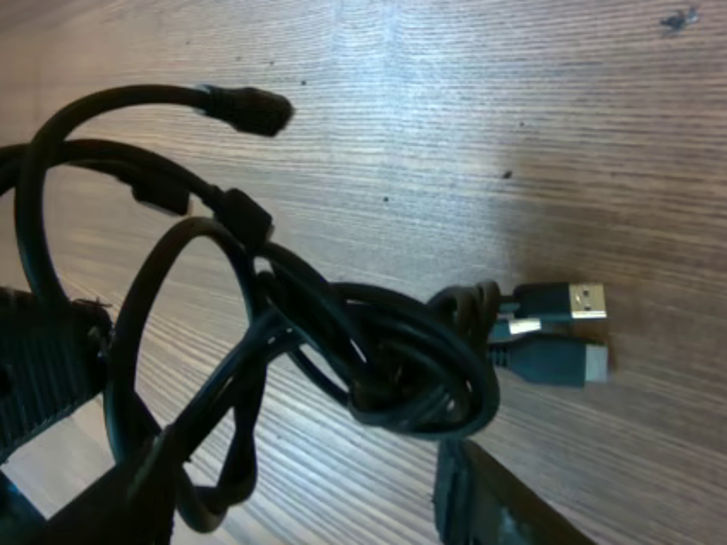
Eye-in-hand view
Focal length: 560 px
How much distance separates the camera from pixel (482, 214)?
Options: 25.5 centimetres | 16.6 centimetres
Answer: 25.5 centimetres
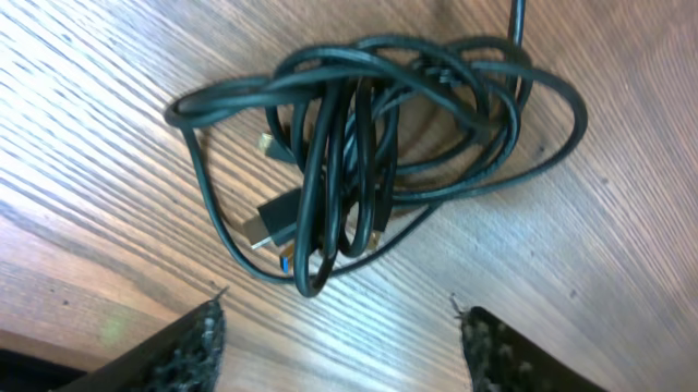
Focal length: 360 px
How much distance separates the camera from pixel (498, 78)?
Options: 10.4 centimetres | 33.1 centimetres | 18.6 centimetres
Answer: 18.6 centimetres
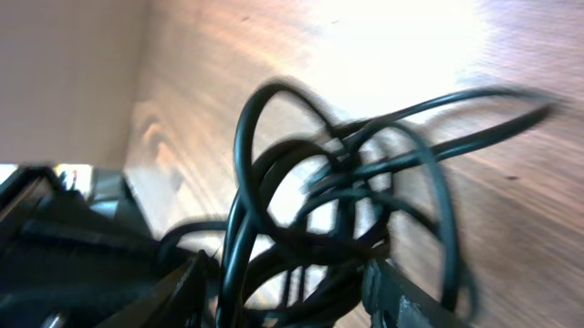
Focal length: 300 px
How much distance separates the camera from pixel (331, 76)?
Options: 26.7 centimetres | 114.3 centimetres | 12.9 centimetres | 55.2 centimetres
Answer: 26.7 centimetres
